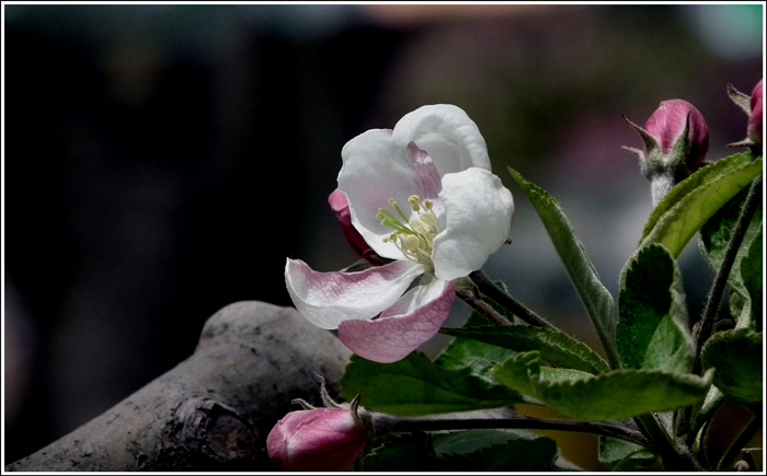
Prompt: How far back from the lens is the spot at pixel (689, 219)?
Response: 7.9 inches

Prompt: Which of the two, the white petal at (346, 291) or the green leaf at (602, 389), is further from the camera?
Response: the white petal

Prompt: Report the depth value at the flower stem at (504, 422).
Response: 8.2 inches

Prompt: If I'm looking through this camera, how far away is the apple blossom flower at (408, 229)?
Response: 8.8 inches

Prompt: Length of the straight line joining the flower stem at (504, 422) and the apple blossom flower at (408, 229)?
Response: 1.5 inches

